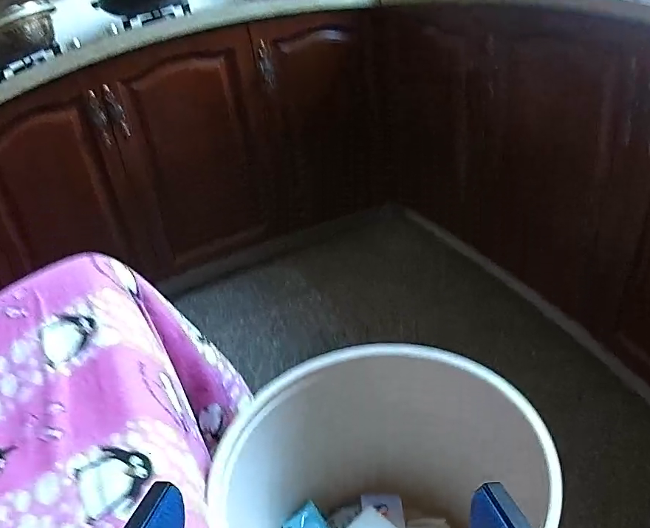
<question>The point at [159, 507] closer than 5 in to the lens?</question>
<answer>Yes.</answer>
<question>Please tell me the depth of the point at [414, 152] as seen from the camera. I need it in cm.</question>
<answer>About 136.6 cm.</answer>
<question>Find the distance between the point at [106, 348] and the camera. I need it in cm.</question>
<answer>About 31.0 cm.</answer>
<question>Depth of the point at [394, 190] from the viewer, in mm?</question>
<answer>About 1549 mm.</answer>
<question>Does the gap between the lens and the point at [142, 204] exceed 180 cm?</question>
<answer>No.</answer>
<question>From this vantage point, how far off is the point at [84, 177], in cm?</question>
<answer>About 107.8 cm.</answer>
